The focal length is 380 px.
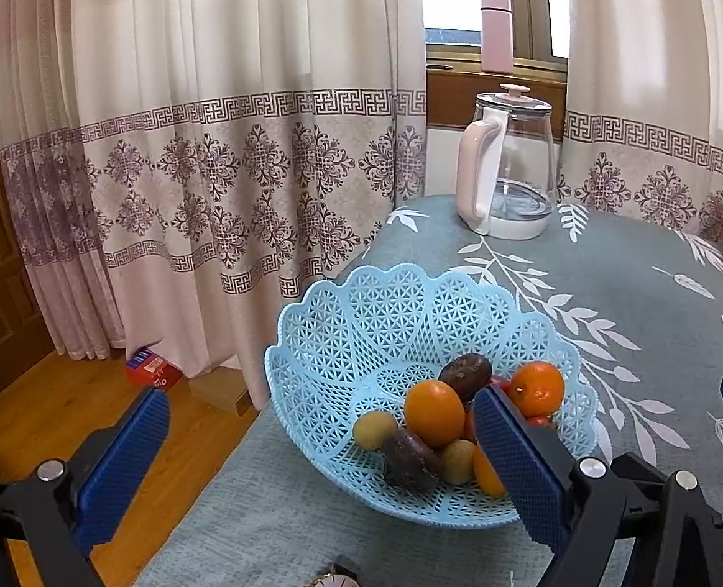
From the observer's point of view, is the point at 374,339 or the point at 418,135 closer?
the point at 374,339

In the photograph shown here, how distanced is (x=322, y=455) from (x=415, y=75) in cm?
66.1

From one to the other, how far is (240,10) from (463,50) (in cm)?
48.3

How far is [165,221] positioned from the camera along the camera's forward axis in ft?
2.976

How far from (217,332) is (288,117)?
69.9 cm

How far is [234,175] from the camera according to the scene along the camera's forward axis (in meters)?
0.746

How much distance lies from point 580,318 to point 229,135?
70.4 centimetres

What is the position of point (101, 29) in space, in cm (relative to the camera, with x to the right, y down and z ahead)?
(-68.7, -73.0, 67.4)

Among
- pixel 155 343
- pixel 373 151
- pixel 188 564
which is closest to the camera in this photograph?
pixel 188 564

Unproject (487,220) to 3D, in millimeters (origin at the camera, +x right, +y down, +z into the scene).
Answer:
(172, -97, 495)

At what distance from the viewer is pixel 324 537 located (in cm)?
18.1

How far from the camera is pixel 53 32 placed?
0.705m

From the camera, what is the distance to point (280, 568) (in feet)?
0.532

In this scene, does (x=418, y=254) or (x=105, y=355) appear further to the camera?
(x=105, y=355)

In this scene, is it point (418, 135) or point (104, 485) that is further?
point (418, 135)

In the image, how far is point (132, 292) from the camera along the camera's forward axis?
1071 mm

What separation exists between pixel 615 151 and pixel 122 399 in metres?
1.565

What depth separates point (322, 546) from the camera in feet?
0.576

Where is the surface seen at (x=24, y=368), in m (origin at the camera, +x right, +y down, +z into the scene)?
(-1.435, 0.342, 1.148)

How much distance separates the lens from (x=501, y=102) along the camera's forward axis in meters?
0.427

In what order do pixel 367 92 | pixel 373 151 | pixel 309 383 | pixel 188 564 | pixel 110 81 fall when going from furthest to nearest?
pixel 110 81 > pixel 373 151 > pixel 367 92 > pixel 309 383 > pixel 188 564

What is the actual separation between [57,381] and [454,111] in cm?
163.0

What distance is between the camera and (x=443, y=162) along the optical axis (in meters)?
0.728
